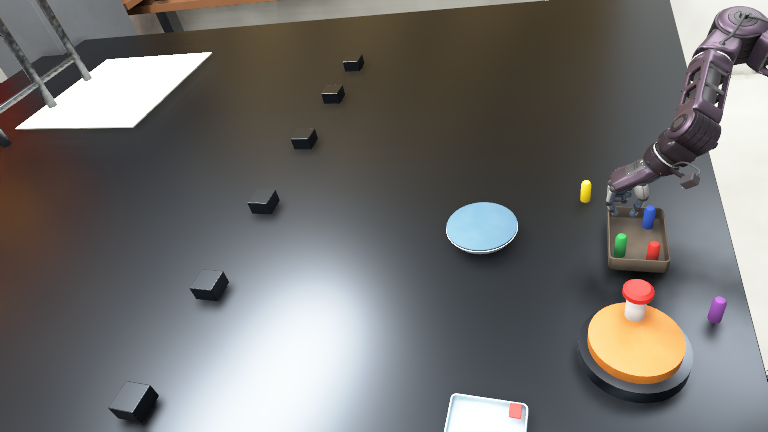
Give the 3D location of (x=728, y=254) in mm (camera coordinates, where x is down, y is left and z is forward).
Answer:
(76, -682, 1072)

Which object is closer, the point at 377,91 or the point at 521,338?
the point at 521,338

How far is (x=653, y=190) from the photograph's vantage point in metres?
1.246

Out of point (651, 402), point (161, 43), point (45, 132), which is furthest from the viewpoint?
point (161, 43)

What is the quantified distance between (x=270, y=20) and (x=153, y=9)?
727 millimetres

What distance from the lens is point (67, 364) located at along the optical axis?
1187mm

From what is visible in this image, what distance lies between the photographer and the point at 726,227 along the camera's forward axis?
1.124 m

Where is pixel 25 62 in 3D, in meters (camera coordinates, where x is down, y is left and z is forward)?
(-0.611, 1.426, 2.153)

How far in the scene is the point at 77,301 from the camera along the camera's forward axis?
133.8cm

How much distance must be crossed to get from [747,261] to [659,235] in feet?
4.233

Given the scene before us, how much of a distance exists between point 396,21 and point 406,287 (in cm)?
150.1

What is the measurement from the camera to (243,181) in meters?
1.600

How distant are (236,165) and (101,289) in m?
0.530

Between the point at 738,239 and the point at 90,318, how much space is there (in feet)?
7.637

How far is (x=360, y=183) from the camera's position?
1.482 m

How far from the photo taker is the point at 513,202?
1306 mm

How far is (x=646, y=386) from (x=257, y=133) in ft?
4.499

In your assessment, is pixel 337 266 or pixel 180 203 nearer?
pixel 337 266

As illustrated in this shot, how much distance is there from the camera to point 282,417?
98.9cm

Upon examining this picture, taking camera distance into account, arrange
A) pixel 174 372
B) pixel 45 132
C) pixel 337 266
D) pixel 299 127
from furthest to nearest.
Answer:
pixel 45 132
pixel 299 127
pixel 337 266
pixel 174 372

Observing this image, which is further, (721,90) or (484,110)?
(484,110)

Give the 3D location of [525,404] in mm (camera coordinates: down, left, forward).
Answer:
(314, -236, 901)

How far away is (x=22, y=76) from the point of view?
2.691m
